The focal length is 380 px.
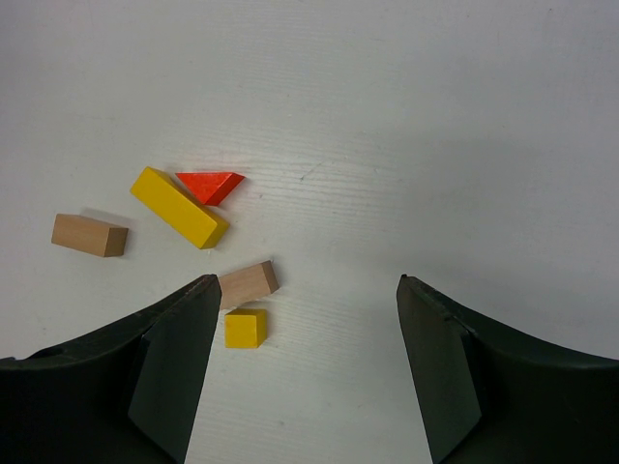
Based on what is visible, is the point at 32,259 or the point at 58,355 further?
the point at 32,259

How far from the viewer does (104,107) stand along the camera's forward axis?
324mm

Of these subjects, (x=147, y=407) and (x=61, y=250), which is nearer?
(x=147, y=407)

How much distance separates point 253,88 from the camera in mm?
303

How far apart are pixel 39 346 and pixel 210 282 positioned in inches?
11.66

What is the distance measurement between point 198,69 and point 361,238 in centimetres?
19.1

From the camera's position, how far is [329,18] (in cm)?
29.3

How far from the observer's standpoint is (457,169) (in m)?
0.28

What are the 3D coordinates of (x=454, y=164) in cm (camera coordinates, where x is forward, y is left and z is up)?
(27.9, -10.9, 4.8)

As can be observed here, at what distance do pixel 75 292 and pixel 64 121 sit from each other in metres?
0.15

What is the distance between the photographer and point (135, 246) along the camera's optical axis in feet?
1.05

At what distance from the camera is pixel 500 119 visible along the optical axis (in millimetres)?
274

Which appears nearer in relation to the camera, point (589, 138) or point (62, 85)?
point (589, 138)

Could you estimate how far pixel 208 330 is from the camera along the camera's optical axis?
13.4cm

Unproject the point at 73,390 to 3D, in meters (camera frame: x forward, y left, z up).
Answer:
(0.060, 0.037, -0.025)

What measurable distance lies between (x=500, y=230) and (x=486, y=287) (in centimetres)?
4.2

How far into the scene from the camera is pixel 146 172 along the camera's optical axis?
11.53 inches
